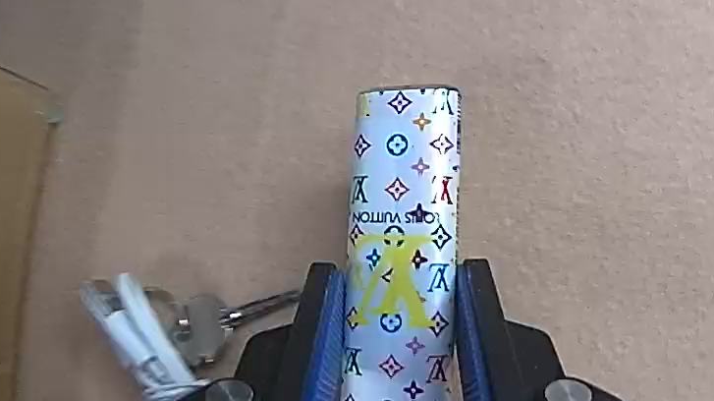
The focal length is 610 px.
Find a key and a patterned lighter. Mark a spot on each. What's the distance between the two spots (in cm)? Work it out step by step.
Key: pixel (199, 326), depth: about 15.9 cm
Patterned lighter: pixel (402, 242), depth: about 11.4 cm
Offset across the image: about 6.7 cm
Depth offset = 15.9 - 11.4 = 4.5 cm
Total distance = sqrt(offset across the image^2 + depth offset^2) = sqrt(6.7^2 + 4.5^2) = 8.1 cm
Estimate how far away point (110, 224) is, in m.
0.178
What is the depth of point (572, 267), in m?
0.139
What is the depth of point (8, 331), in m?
0.170
